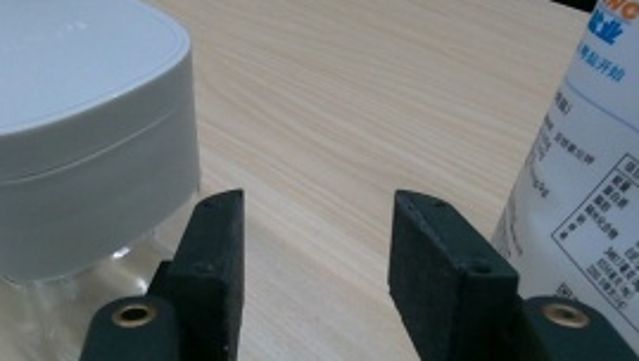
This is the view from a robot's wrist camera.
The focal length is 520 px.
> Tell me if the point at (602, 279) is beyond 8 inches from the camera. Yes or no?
No
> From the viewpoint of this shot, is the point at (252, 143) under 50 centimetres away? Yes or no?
Yes
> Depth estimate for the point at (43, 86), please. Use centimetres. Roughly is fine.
12 centimetres from the camera.
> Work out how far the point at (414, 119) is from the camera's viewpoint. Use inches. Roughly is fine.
The point at (414, 119) sits about 13 inches away.
